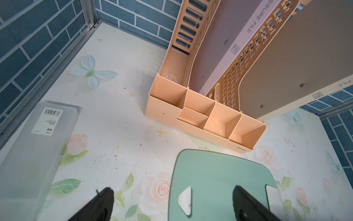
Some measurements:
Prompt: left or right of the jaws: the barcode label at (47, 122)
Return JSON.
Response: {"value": "left"}

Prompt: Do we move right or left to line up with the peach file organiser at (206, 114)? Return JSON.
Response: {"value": "right"}

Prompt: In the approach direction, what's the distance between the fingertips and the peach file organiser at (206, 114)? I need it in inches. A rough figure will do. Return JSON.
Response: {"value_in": 10}

